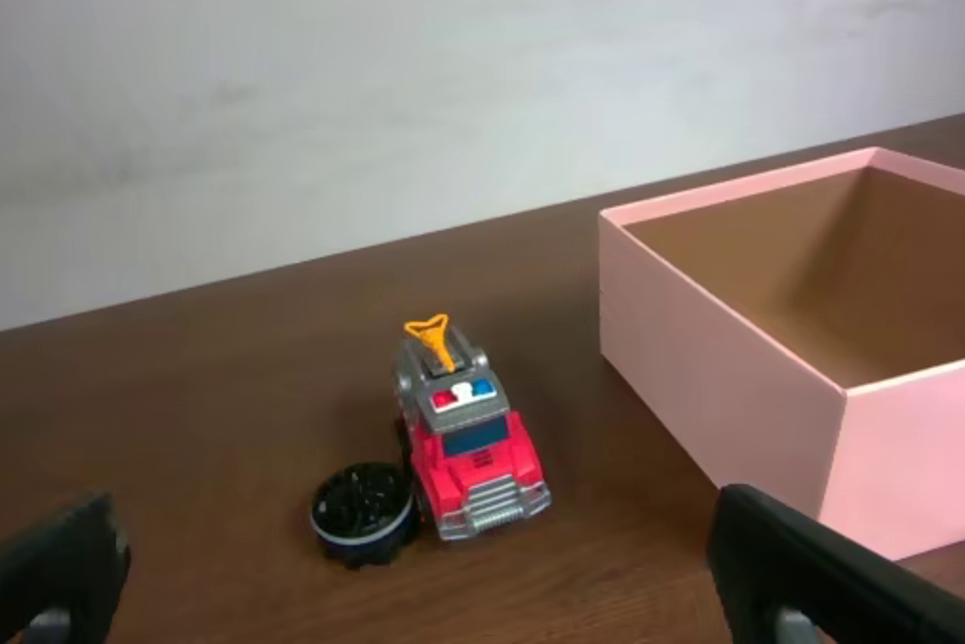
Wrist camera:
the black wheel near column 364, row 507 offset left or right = left 3 cm
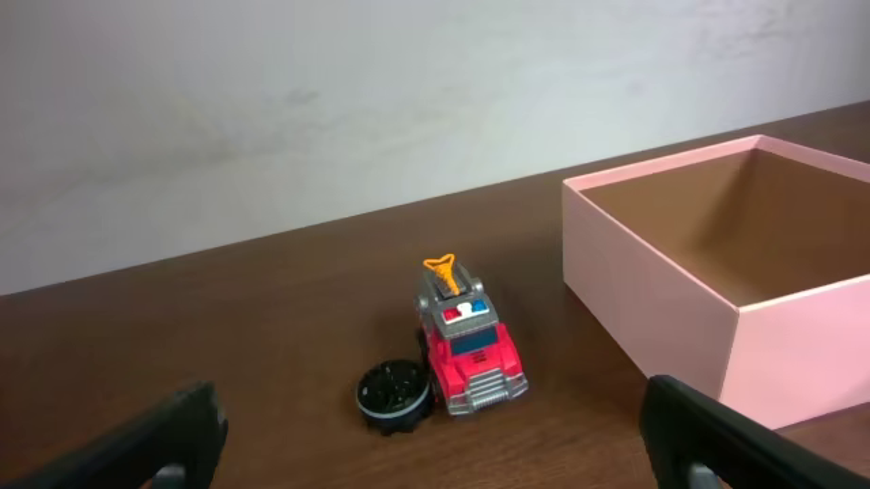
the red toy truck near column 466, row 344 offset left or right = right 2 cm
